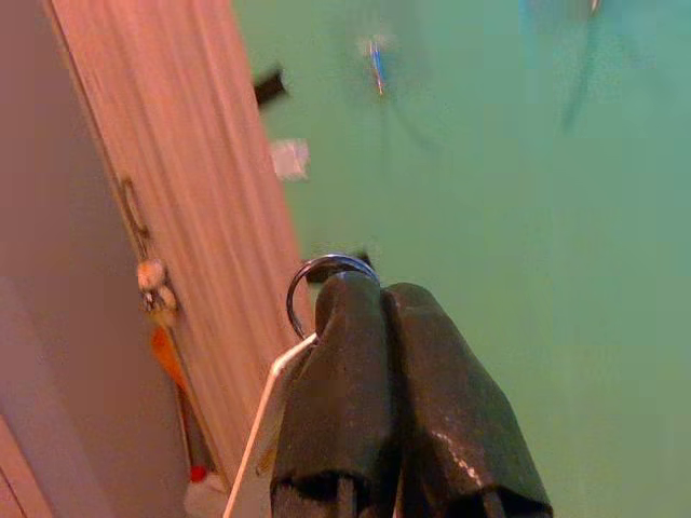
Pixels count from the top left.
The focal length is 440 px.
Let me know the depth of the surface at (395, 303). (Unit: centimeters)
The distance from the camera to the surface at (395, 303) is 8.0 cm.
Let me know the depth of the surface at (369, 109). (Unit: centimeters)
The distance from the camera to the surface at (369, 109) is 28.1 cm.
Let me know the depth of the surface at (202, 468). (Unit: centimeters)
The distance from the camera to the surface at (202, 468) is 108.5 cm.
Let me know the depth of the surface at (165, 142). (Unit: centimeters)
The distance from the camera to the surface at (165, 142) is 69.7 cm.
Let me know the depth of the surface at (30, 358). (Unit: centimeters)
The distance from the camera to the surface at (30, 358) is 86.6 cm.
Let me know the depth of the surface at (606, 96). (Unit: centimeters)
The distance from the camera to the surface at (606, 96) is 21.6 cm.
